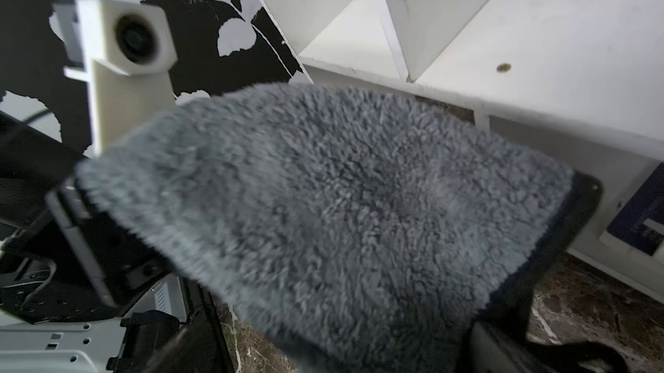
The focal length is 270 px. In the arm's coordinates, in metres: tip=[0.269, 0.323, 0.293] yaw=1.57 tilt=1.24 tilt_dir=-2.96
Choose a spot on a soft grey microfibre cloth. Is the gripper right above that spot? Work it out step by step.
Soft grey microfibre cloth: pixel (258, 208)
Going straight down, the gripper lands at: (374, 353)
Gap right in the image ≈ -0.001 m
Gap up in the image ≈ 0.020 m
Image right, in the arm's axes = (cos(yaw), sin(yaw)) = (cos(1.57), sin(1.57)) = (0.001, 1.000)
Image up, in the arm's axes = (-sin(yaw), cos(yaw)) = (-1.000, 0.001)
Move = gap right · image right + gap up · image up = -0.001 · (0.001, 1.000) + 0.020 · (-1.000, 0.001) = (-0.020, -0.001) m
New position = tip + move = (0.269, 0.323) + (-0.020, -0.001) = (0.249, 0.322) m
Distance to move = √((-0.020)² + (-0.001)²) = 0.02002 m
Lined up (within 0.02 m)? 0.02002 ≥ 0.02, so no
